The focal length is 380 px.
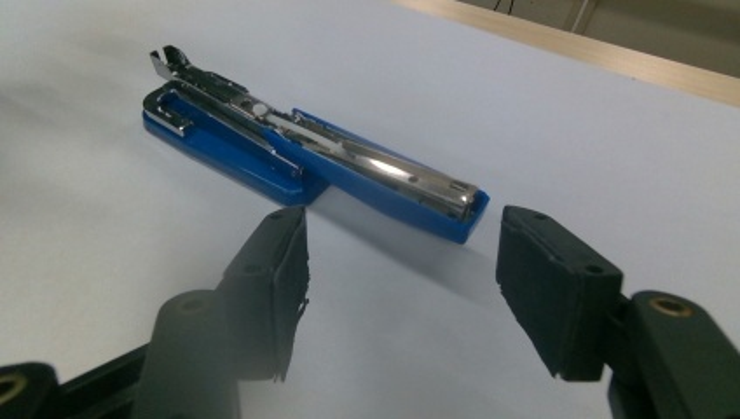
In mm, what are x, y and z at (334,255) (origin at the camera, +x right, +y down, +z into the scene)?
(-17, 22, 182)

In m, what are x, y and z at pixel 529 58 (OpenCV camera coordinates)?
(0.132, -0.124, 0.312)

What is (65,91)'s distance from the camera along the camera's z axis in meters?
0.263

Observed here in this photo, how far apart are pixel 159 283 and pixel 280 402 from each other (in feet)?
0.256

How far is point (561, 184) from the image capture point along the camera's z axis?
218mm

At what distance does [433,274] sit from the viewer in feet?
0.580

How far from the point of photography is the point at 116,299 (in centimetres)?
16.4

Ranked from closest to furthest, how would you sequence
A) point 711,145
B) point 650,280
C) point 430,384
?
1. point 430,384
2. point 650,280
3. point 711,145

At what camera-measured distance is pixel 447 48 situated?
0.319m

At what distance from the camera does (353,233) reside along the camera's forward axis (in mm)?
191

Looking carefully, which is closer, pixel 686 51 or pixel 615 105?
pixel 615 105

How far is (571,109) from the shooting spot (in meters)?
0.268

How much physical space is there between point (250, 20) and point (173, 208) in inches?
8.78

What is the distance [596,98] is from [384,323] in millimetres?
237

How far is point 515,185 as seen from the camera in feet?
0.710

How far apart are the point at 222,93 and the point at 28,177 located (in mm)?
117

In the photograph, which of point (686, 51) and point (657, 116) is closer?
point (657, 116)
